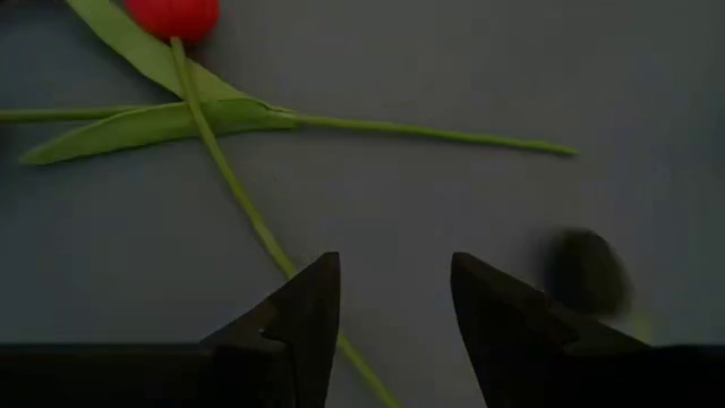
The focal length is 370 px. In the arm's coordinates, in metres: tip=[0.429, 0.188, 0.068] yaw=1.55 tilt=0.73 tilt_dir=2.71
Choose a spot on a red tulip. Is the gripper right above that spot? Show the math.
Red tulip: pixel (173, 17)
Going straight down, the gripper lands at: (341, 289)
Error right in the picture ≈ -0.080 m
Error up in the picture ≈ 0.103 m
Picture right, in the arm's axes = (cos(yaw), sin(yaw)) = (cos(1.55), sin(1.55)) = (0.021, 1.000)
Picture up, in the arm's axes = (-sin(yaw), cos(yaw)) = (-1.000, 0.021)
Move = error right * picture right + error up * picture up = -0.080 * (0.021, 1.000) + 0.103 * (-1.000, 0.021) = (-0.105, -0.078) m
Target = tip + move = (0.429, 0.188) + (-0.105, -0.078) = (0.324, 0.110) m
Length of the move = sqrt((-0.105)^2 + (-0.078)^2) = 0.131 m
Lined up (within 0.02 m)? 0.131 >= 0.02, so no
